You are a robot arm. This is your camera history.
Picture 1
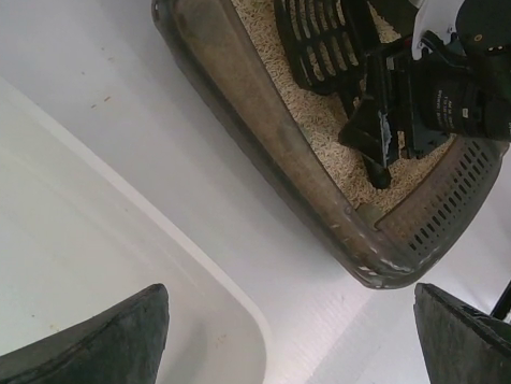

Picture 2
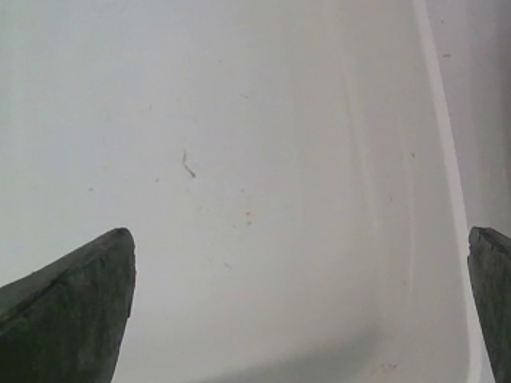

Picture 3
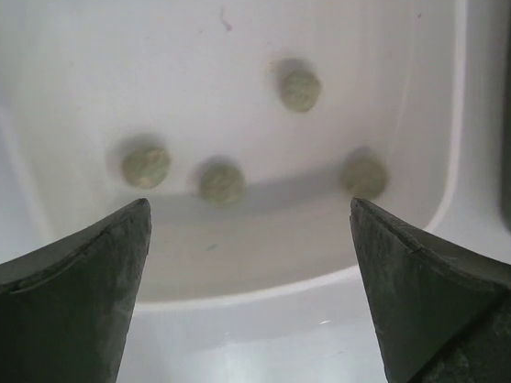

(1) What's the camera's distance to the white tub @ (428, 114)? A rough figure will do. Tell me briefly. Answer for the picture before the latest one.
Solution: The camera sees the white tub @ (428, 114) at a depth of 33 cm.
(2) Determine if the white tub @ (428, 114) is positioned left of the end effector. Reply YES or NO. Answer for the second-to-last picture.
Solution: NO.
